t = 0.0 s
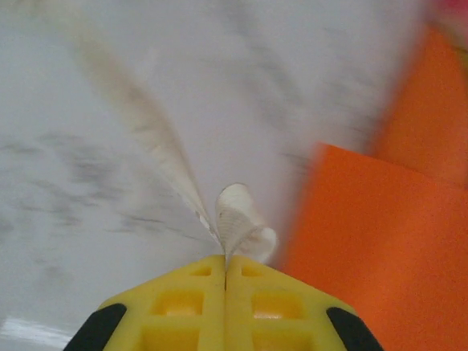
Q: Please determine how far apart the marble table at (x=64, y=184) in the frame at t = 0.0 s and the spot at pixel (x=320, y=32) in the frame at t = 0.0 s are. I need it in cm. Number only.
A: 18
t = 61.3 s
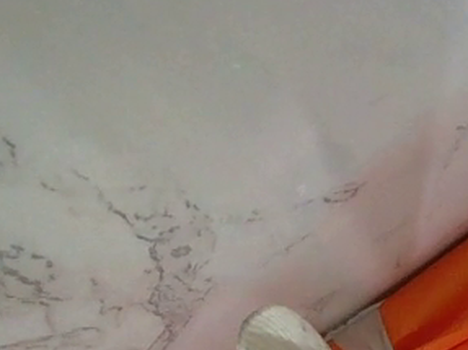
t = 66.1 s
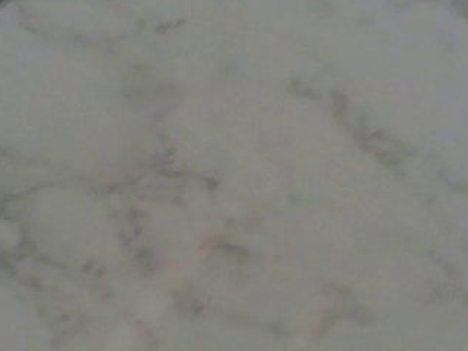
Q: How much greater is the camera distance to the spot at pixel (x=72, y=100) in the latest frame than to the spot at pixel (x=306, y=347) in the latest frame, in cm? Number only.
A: 4
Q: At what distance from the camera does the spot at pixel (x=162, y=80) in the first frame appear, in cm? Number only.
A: 17
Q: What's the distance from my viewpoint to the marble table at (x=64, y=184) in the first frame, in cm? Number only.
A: 16
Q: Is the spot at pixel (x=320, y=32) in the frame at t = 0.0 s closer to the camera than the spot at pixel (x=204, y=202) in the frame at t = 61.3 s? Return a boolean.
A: false
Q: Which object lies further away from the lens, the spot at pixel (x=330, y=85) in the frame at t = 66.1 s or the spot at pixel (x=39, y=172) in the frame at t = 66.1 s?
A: spot at pixel (x=330, y=85) in the frame at t = 66.1 s
